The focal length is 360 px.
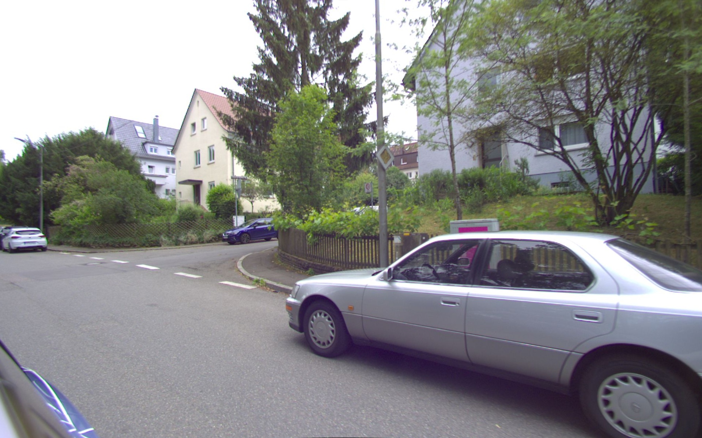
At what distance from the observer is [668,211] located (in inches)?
354

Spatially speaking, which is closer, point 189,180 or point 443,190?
point 443,190

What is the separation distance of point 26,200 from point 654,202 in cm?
3882

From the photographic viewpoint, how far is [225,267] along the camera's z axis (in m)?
12.0

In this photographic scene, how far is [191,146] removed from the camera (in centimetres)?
3279

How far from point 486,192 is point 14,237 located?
25184mm

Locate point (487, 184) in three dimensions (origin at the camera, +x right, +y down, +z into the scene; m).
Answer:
(5.20, -1.18, 13.39)

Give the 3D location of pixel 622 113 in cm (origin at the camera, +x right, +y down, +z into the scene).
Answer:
(603, -220, 793)

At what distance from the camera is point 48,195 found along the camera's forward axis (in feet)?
98.1

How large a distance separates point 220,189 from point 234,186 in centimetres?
120

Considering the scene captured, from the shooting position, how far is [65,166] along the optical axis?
29.8m

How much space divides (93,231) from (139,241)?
131 inches

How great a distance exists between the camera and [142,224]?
73.7 feet

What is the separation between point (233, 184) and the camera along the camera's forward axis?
95.1ft

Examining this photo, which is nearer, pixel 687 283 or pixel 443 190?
pixel 687 283

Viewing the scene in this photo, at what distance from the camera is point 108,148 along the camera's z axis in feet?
107

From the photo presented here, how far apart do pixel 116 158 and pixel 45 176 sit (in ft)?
18.1

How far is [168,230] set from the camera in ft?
73.1

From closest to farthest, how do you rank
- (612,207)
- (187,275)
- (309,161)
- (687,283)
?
(687,283), (612,207), (187,275), (309,161)

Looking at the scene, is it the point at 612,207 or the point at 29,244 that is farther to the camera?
the point at 29,244

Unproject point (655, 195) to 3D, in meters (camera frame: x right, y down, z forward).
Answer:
(9.02, -0.64, 10.64)

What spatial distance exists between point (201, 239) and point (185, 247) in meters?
1.59

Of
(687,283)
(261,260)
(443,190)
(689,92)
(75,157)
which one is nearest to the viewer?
(687,283)
